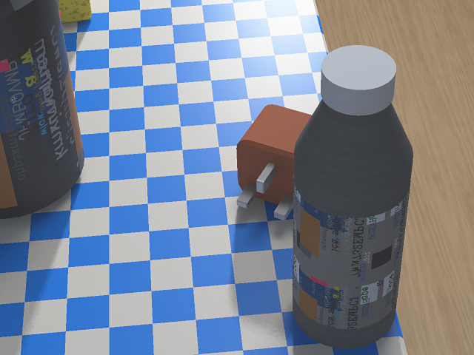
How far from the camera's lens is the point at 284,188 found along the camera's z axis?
0.566 meters

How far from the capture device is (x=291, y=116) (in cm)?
57.1

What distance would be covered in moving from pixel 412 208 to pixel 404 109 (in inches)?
10.73

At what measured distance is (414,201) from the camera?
1.836 metres

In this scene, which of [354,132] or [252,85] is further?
[252,85]

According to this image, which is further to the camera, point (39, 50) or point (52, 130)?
point (52, 130)

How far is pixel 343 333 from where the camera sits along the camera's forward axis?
49.8 centimetres

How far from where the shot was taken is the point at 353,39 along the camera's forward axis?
2196 mm

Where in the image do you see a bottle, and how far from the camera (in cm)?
[350, 203], 43.9 cm

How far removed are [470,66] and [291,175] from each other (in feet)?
5.370

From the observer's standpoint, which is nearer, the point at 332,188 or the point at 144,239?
the point at 332,188

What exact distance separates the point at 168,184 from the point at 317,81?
5.03 inches

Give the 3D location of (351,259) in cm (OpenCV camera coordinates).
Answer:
(5.0, 3.6, 46.2)

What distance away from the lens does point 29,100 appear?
1.730 ft

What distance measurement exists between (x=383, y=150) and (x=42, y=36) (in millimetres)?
186

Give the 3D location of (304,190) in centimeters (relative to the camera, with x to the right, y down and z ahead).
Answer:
(2.9, 0.6, 45.0)

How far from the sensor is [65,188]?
58.0 cm

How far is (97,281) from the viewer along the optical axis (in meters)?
0.542
